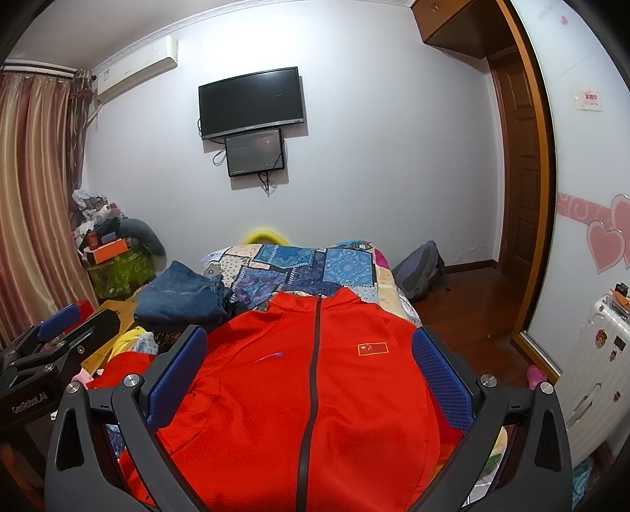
Operator: Does the gap between the lens and pixel <333, 153> exceed 3 m?
Robot: No.
Operator: Does the gap between the lens and pixel <332, 221> exceed 2.7 m?
Robot: No.
Operator: Does the gap between the lens and pixel <232, 445> exceed 0.41 m?
Robot: No.
Operator: Does the gap between the lens and pixel <424, 281> exceed 3.4 m?
Robot: No.
Operator: Does the gap between the lens and pixel <325, 245> exceed 3.8 m?
Robot: No.
